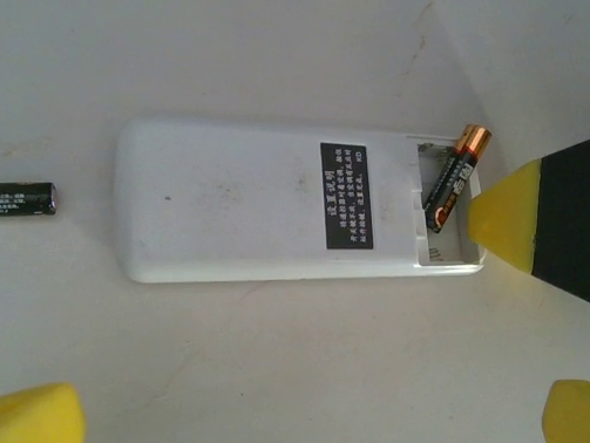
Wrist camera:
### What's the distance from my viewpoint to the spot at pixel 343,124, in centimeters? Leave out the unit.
18.4

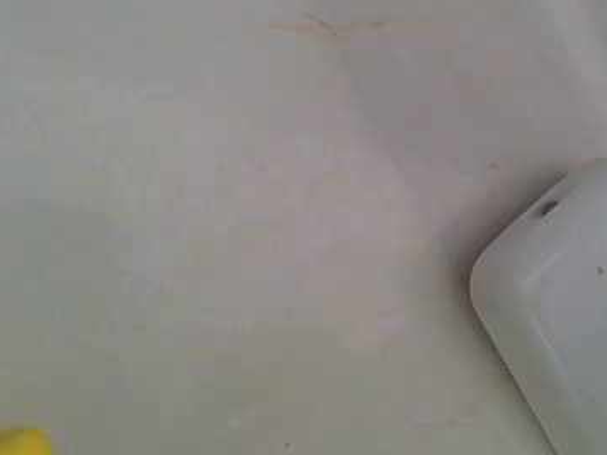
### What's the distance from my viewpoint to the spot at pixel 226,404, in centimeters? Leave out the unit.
12.9

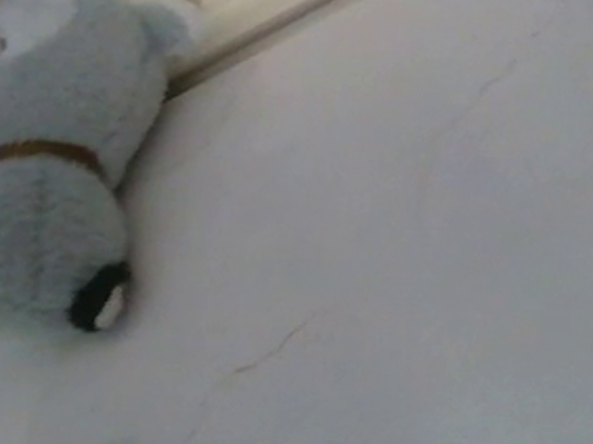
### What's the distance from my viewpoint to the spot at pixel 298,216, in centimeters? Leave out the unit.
45.1

